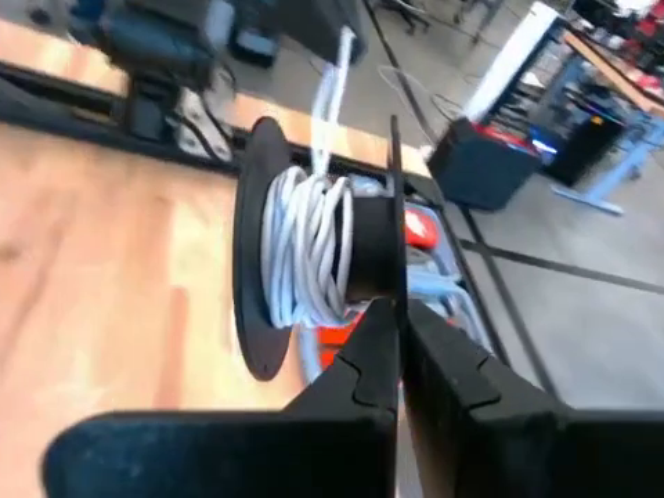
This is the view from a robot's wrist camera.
how far away is the round black disc at column 256, row 256 from the camera in this shot around 0.11m
Calculate the distance from the round black disc at column 256, row 256 to point column 648, row 105. around 3.01m
How far does the camera sit from point column 656, row 226? around 3.22m
